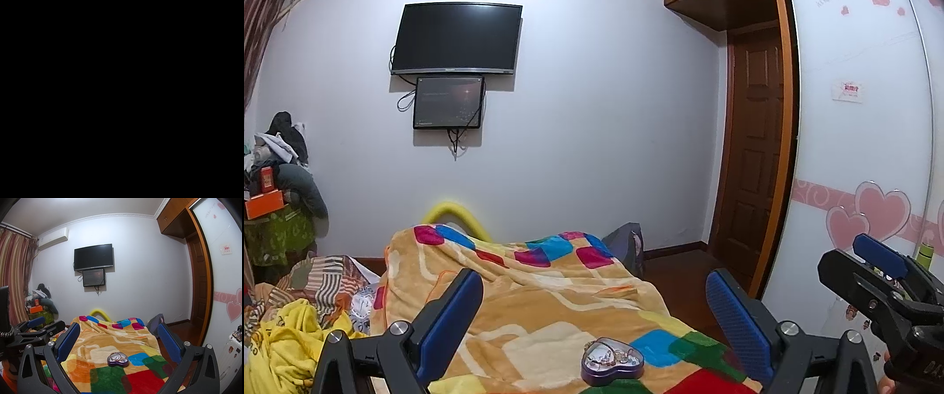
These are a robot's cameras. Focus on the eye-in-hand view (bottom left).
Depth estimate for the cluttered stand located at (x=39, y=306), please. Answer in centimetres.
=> 125.1
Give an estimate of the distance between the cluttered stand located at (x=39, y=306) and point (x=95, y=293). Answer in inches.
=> 44.1
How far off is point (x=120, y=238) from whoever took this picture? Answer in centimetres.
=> 153.0
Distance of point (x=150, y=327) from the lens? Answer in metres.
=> 1.524
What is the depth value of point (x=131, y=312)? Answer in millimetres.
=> 1719
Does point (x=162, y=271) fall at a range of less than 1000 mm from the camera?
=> No.
